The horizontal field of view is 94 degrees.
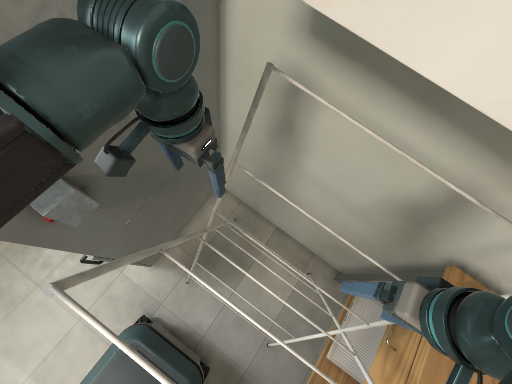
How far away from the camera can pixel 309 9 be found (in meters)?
0.460

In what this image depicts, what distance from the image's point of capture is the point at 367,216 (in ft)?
2.934

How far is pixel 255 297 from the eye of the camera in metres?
1.475

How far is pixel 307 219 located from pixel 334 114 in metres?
0.720

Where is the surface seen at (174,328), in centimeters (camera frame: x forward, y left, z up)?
(136.2, 46.4, -77.8)

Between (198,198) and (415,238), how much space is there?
106.9cm

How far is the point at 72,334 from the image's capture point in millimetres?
1287

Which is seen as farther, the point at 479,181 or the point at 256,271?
the point at 256,271

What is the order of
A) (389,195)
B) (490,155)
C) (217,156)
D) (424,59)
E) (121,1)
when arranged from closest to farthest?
(424,59) → (121,1) → (217,156) → (490,155) → (389,195)

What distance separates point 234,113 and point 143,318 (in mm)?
1176

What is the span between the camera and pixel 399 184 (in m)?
0.674

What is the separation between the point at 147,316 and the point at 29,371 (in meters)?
0.587

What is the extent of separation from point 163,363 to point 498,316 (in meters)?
1.292

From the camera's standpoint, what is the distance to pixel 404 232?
0.835m

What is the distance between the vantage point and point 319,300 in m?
1.522

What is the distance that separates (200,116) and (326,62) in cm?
40.2

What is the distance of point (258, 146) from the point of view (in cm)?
96.9

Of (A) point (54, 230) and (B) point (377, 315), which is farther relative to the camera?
(B) point (377, 315)

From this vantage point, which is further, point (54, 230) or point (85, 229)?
point (85, 229)

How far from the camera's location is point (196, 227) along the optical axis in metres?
1.565

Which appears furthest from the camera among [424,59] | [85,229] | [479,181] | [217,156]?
[85,229]

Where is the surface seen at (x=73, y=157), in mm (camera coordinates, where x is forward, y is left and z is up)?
(151, 115, 22)

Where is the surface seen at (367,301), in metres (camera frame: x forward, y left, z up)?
(1.321, -0.617, -0.605)
